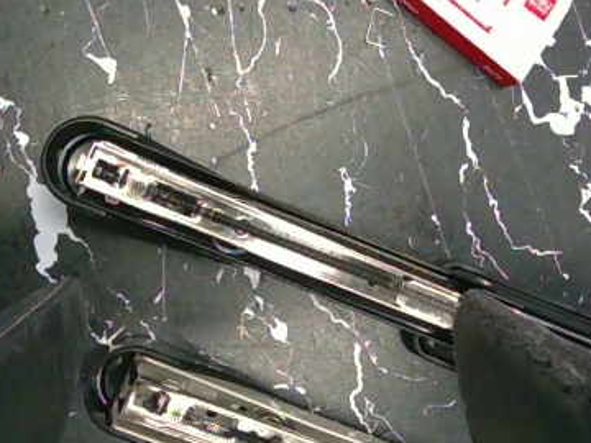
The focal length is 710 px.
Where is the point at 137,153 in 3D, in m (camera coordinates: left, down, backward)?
(0.049, -0.021, -0.219)

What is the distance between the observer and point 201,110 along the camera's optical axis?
0.768ft

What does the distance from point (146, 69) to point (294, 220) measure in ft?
0.23

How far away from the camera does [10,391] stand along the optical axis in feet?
0.36

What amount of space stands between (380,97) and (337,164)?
0.094ft

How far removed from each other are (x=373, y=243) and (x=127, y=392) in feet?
0.31

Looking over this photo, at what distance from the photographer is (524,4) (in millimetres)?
252

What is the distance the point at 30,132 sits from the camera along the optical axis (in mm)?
220

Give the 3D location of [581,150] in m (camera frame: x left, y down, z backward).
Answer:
(-0.109, -0.027, -0.273)

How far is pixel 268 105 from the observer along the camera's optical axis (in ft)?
0.79

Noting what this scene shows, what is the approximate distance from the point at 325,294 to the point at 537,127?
0.342 ft

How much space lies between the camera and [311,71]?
243mm

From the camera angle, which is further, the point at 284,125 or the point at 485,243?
the point at 485,243

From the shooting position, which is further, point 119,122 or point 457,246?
point 457,246

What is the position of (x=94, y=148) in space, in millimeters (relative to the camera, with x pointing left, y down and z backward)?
(59, -22, -208)

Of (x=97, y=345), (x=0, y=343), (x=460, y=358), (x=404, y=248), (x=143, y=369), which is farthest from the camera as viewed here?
(x=404, y=248)

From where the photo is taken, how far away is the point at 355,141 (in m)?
0.25

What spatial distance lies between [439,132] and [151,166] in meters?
0.10

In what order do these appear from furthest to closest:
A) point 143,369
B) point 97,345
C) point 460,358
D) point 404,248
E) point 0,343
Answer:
point 404,248 > point 97,345 > point 143,369 > point 460,358 > point 0,343

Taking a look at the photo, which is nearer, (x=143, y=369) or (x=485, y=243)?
(x=143, y=369)

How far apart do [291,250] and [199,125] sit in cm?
5.1

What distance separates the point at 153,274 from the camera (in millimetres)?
232

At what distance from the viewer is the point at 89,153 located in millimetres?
222
